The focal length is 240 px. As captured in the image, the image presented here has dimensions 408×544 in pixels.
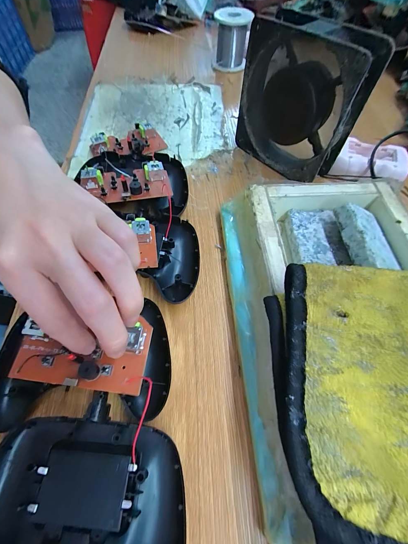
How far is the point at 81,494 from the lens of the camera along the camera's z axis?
5.28 inches

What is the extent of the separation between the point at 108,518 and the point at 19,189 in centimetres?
19.1

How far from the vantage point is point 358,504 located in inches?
4.10

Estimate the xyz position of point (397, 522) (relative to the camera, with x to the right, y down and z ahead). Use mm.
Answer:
(83, 108, 102)

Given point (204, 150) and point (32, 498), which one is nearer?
point (32, 498)

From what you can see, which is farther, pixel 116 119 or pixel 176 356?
pixel 116 119

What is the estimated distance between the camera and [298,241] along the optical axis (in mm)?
222

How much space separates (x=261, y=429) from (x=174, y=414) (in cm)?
6.0

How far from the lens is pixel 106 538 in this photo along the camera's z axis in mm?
128

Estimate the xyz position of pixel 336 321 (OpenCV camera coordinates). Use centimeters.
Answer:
(7.9, 3.0, 14.7)

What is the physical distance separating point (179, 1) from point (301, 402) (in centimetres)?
79.1

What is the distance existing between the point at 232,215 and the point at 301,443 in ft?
0.635

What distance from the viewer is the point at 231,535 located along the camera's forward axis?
0.135m

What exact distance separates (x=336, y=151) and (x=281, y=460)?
29.6 cm

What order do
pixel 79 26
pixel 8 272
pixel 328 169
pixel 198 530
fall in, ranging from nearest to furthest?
pixel 8 272, pixel 198 530, pixel 328 169, pixel 79 26

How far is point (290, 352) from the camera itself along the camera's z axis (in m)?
0.136

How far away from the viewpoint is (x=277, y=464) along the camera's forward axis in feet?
0.471

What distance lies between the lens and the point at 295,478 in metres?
0.109

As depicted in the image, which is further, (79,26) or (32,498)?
(79,26)

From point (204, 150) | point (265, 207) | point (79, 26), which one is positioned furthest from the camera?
point (79, 26)

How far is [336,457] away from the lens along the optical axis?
113mm

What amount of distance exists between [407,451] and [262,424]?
0.073 metres

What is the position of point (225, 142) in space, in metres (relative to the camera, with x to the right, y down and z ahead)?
(0.028, -0.174, 0.337)
